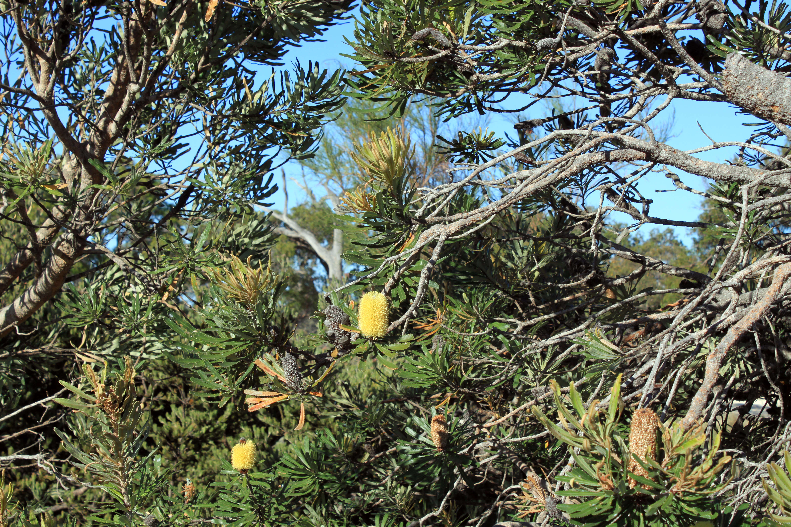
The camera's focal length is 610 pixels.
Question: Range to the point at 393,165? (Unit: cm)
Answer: 126 cm

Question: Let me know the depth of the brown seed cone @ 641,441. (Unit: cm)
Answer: 91 cm

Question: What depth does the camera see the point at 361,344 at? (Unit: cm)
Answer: 123 cm

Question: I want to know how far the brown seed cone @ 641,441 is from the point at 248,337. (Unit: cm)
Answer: 76 cm

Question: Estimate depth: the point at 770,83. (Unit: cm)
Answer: 122 cm

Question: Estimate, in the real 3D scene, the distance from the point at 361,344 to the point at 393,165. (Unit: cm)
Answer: 37 cm

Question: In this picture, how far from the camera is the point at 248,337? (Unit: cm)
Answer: 126 cm

